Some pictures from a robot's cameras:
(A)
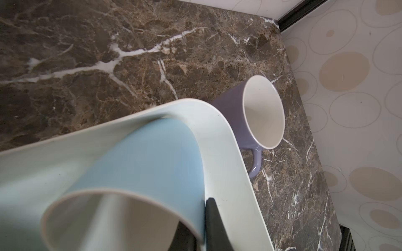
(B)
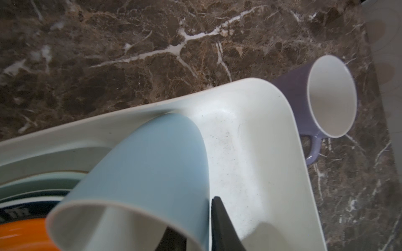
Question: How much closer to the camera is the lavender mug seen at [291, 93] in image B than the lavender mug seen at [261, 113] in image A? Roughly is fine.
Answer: 5 centimeters

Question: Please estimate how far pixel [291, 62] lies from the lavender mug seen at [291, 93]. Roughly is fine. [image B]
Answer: about 14 centimeters

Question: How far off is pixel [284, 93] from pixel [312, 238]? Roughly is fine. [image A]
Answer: about 36 centimeters

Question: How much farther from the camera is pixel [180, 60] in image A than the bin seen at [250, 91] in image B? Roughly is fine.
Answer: 7 centimeters

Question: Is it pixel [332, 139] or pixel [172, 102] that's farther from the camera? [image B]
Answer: pixel [332, 139]

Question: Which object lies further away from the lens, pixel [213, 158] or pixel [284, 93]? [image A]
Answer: pixel [284, 93]

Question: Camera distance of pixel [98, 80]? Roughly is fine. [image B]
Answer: about 16 centimeters

